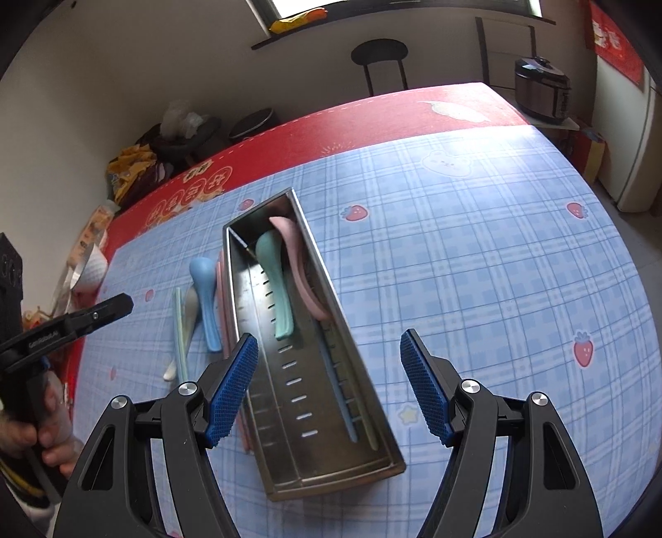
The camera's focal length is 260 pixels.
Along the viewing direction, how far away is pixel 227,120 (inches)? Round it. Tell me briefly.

Pixel 227,120 lies at roughly 42 inches from the camera.

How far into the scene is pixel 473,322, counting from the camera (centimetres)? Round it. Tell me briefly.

From where the picture was taken, pixel 473,322 is about 18 centimetres away.

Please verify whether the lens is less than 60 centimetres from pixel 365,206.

yes

